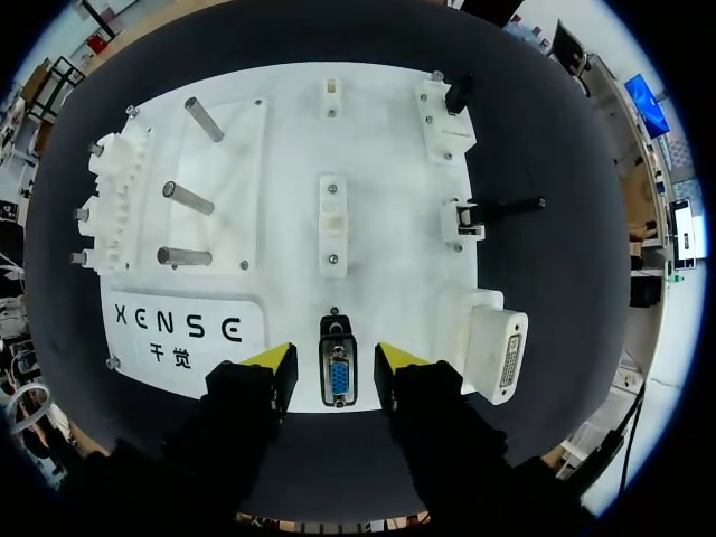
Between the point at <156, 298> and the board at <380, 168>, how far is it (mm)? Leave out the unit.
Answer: 174
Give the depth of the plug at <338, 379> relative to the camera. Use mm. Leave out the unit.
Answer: 88
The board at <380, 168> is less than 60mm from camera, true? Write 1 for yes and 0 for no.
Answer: 0
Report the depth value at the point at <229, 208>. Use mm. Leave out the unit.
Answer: 125
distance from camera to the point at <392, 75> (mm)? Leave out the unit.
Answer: 140
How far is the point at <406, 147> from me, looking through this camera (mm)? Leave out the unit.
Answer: 139
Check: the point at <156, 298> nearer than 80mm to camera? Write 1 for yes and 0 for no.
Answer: 0
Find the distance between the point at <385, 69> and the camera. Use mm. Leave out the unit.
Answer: 140
